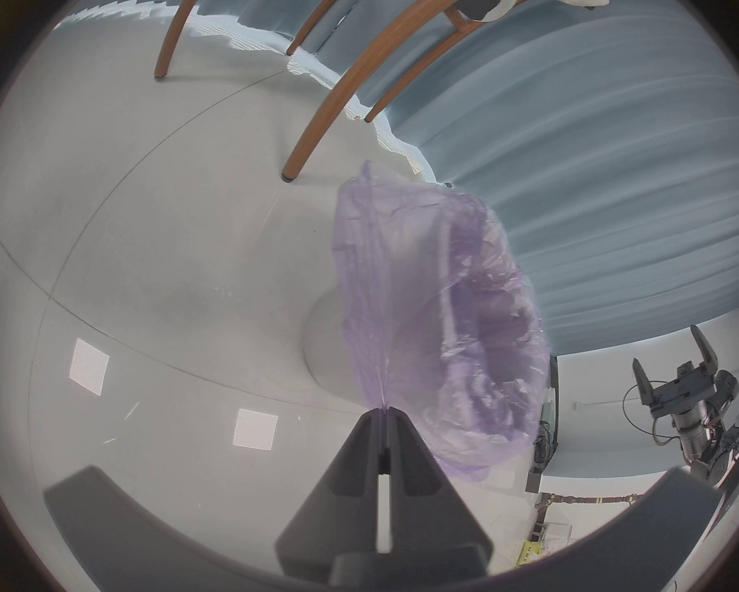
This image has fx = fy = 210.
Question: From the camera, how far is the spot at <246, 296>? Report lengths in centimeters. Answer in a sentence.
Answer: The image puts the spot at <246, 296> at a depth of 25.9 cm.

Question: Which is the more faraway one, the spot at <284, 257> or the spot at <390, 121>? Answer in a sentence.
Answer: Of the spot at <284, 257> and the spot at <390, 121>, the camera is farther from the spot at <390, 121>.

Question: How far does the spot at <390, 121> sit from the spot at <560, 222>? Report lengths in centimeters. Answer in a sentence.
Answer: Measured point to point, the spot at <560, 222> and the spot at <390, 121> are 81.7 cm apart.

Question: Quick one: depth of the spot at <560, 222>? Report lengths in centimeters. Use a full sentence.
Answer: The distance from the camera to the spot at <560, 222> comes out to 69.9 cm.

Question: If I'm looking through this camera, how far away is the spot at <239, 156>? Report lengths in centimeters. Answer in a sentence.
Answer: Along the camera's viewing axis, the spot at <239, 156> is 28.5 cm out.

